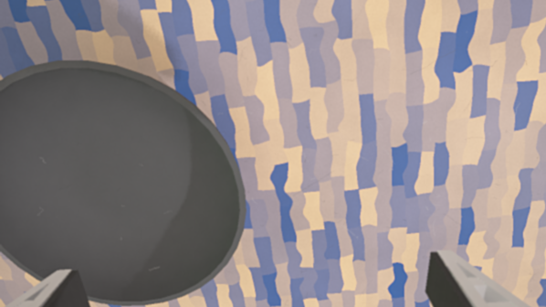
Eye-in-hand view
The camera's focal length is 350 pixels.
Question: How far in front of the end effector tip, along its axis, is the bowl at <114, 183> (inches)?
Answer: Still 3.8 in.

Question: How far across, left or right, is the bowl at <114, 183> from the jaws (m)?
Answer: Probably 0.084 m left.

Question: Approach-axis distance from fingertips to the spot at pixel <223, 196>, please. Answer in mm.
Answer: 85 mm.

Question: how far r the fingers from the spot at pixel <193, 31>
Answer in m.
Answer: 0.120 m.

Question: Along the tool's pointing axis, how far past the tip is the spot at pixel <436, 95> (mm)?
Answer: It's 97 mm.

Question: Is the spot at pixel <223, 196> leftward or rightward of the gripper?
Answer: For the spot at pixel <223, 196>, it's left.

